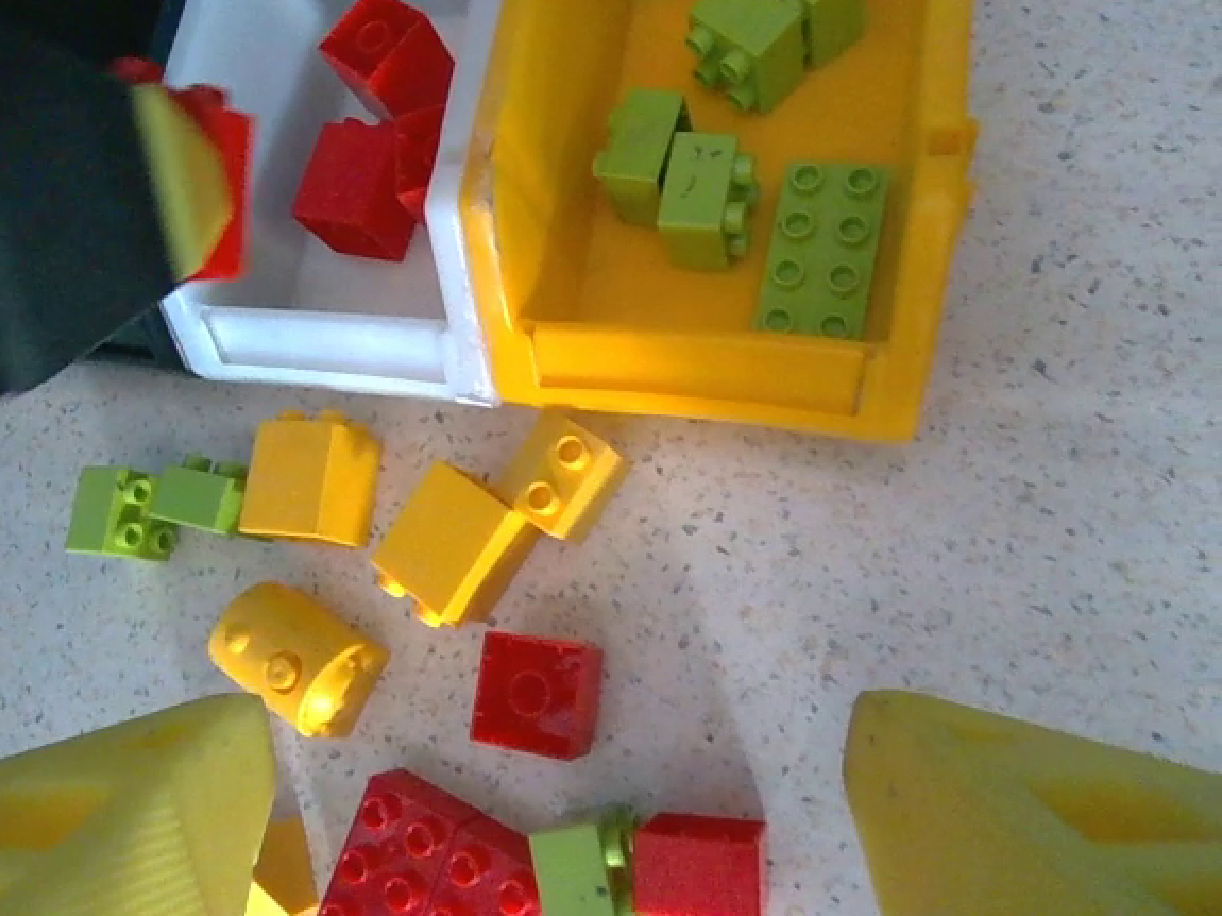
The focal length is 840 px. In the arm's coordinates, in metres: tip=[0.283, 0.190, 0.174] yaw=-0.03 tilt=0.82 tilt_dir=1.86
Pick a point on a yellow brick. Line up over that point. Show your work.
Yellow brick: pixel (460, 545)
Spot straight below the gripper: (737, 710)
Gap right in the image ≈ -0.073 m
Gap up in the image ≈ 0.048 m
Image right, in the arm's axes = (cos(yaw), sin(yaw)) = (cos(-0.03), sin(-0.03)) = (1.000, -0.030)
Image up, in the arm's axes = (-sin(yaw), cos(yaw)) = (0.030, 1.000)
Move = gap right · image right + gap up · image up = -0.073 · (1.000, -0.030) + 0.048 · (0.030, 1.000) = (-0.072, 0.050) m
Target = tip + move = (0.283, 0.190) + (-0.072, 0.050) = (0.211, 0.240) m
Length of the move = √((-0.072)² + 0.050²) = 0.088 m
Lined up already (within 0.02 m)? 0.088 ≥ 0.02, so no
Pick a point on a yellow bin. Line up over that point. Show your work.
Yellow bin: pixel (568, 69)
Spot straight below the gripper: (737, 710)
Gap right in the image ≈ -0.031 m
Gap up in the image ≈ 0.188 m
Image right, in the arm's axes = (cos(yaw), sin(yaw)) = (cos(-0.03), sin(-0.03)) = (1.000, -0.030)
Image up, in the arm's axes = (-sin(yaw), cos(yaw)) = (0.030, 1.000)
Move = gap right · image right + gap up · image up = -0.031 · (1.000, -0.030) + 0.188 · (0.030, 1.000) = (-0.025, 0.189) m
Target = tip + move = (0.283, 0.190) + (-0.025, 0.189) = (0.258, 0.379) m
Length of the move = √((-0.025)² + 0.189²) = 0.191 m
Lined up already (within 0.02 m)? 0.191 ≥ 0.02, so no
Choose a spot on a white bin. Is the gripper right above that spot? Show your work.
White bin: pixel (317, 317)
Spot straight below the gripper: (737, 710)
Gap right in the image ≈ -0.120 m
Gap up in the image ≈ 0.122 m
Image right, in the arm's axes = (cos(yaw), sin(yaw)) = (cos(-0.03), sin(-0.03)) = (1.000, -0.030)
Image up, in the arm's axes = (-sin(yaw), cos(yaw)) = (0.030, 1.000)
Move = gap right · image right + gap up · image up = -0.120 · (1.000, -0.030) + 0.122 · (0.030, 1.000) = (-0.116, 0.126) m
Target = tip + move = (0.283, 0.190) + (-0.116, 0.126) = (0.167, 0.316) m
Length of the move = √((-0.116)² + 0.126²) = 0.171 m
Lined up (within 0.02 m)? 0.171 ≥ 0.02, so no
